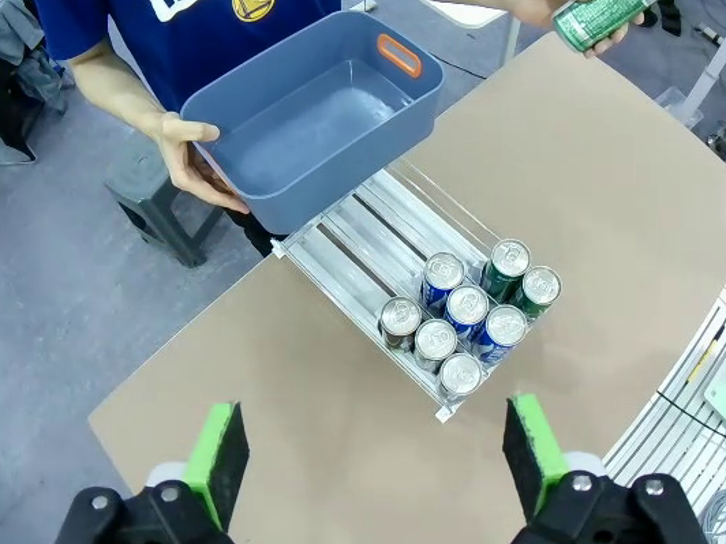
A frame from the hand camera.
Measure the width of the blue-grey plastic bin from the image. about 28.9 cm
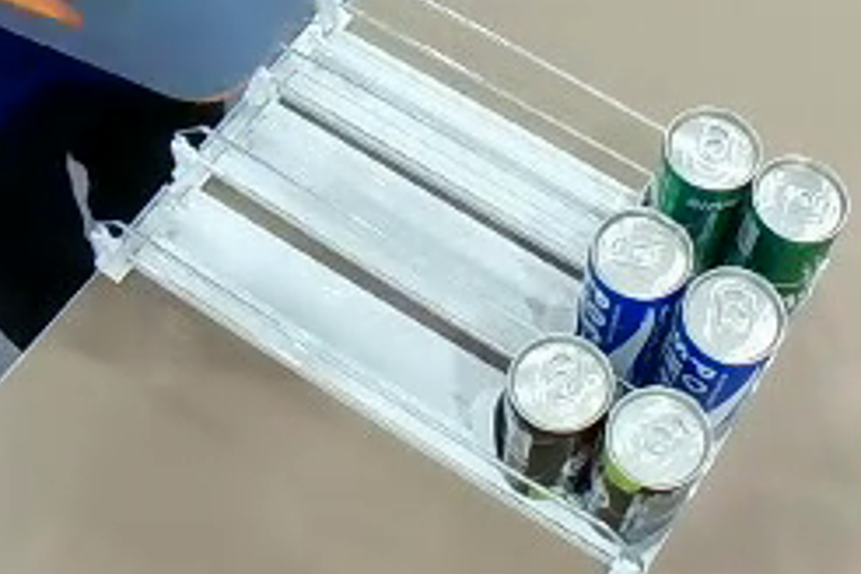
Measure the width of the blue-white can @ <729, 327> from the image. about 4.9 cm
